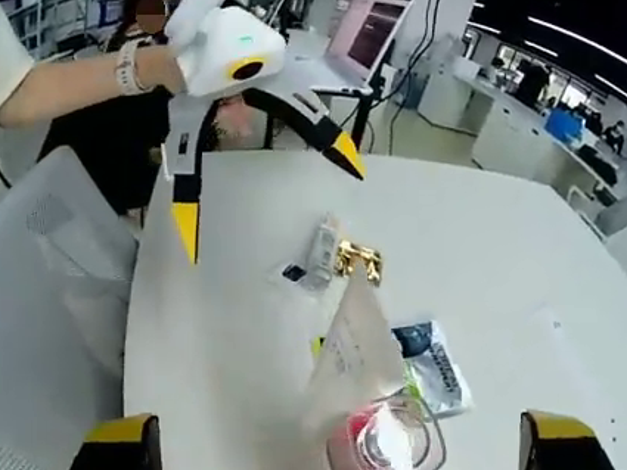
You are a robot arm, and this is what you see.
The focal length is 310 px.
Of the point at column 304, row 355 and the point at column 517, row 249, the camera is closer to the point at column 304, row 355.
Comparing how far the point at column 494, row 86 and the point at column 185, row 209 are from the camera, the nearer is the point at column 185, row 209.
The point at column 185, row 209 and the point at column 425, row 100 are 382.4 centimetres apart.
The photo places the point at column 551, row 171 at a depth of 199.6 centimetres.
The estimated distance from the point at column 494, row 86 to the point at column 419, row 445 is 438.0 centimetres.
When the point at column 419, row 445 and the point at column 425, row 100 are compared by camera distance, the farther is the point at column 425, row 100.
